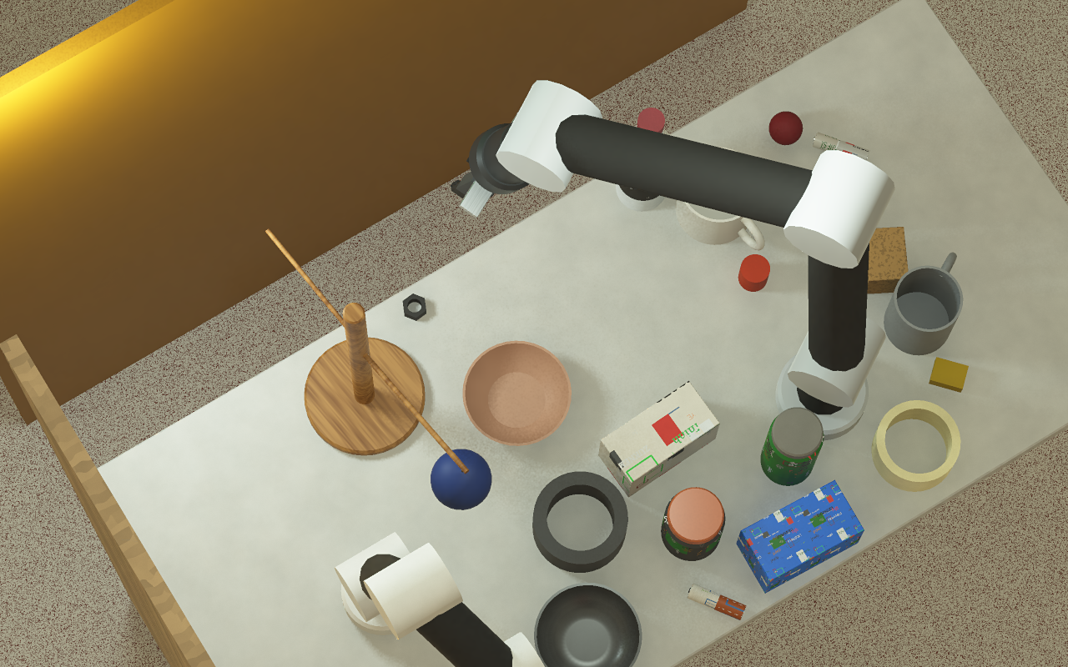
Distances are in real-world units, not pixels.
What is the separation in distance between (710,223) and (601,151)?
1.565 feet

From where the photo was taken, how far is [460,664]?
3365 mm

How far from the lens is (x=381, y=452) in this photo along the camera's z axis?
12.228ft

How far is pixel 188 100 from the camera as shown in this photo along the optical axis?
3740mm

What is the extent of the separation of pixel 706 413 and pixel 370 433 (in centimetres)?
38.3

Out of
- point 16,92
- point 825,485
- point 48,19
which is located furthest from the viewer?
point 48,19

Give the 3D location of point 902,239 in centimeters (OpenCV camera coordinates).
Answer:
(42.2, -10.8, 375.6)

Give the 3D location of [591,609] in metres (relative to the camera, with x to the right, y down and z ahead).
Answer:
(0.064, 0.311, 3.682)

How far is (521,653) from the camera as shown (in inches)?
133.61

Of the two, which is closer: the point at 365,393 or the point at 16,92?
the point at 16,92

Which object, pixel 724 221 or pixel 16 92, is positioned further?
pixel 724 221

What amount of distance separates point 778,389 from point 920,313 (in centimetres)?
19.8

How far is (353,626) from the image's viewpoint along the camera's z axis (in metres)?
3.68

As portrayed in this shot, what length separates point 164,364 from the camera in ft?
14.74

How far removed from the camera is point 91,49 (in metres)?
3.45

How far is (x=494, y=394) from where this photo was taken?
3.75m

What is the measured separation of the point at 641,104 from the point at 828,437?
3.281 ft
